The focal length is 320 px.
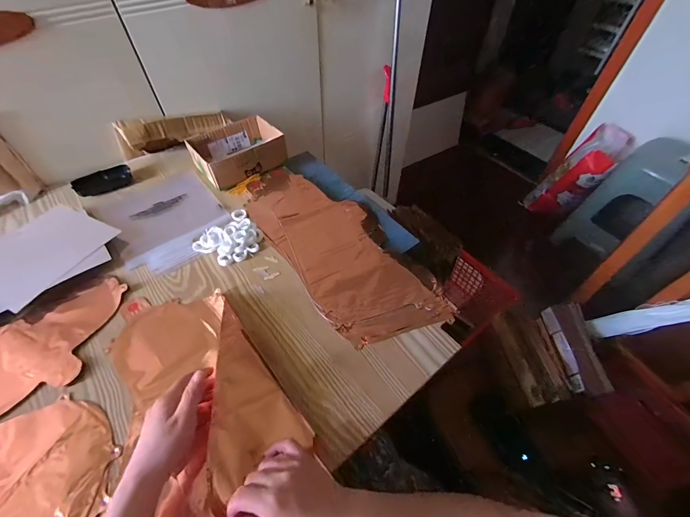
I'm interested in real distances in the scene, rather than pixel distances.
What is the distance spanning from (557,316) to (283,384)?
0.66m

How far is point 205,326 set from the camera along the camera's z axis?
0.49 meters

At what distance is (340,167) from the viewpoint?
4.130 feet

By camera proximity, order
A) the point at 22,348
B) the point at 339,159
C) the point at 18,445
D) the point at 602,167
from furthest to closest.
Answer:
1. the point at 602,167
2. the point at 339,159
3. the point at 22,348
4. the point at 18,445

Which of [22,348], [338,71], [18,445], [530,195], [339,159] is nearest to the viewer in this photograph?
[18,445]

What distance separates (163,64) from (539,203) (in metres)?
1.89

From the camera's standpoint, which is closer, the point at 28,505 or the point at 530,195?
the point at 28,505

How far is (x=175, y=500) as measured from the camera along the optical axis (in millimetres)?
361

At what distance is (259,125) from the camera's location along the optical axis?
0.78 m

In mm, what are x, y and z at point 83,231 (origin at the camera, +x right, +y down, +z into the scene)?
(-491, -51, 592)

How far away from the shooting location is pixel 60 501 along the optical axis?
1.166 feet

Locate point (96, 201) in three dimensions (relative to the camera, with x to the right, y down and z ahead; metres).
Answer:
(-0.520, -0.119, 0.660)

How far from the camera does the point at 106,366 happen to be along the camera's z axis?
45.2cm

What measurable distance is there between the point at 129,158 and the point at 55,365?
0.52 metres

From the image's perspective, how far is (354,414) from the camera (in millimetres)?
418

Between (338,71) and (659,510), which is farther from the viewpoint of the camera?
(338,71)

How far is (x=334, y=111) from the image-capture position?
1.13 metres

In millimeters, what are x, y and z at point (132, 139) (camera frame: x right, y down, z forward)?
(-475, -267, 703)

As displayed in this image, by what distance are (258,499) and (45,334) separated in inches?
17.33

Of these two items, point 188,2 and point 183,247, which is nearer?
point 183,247

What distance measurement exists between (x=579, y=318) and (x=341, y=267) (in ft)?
1.94

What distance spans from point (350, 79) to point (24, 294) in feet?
3.37

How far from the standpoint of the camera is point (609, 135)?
5.293 feet
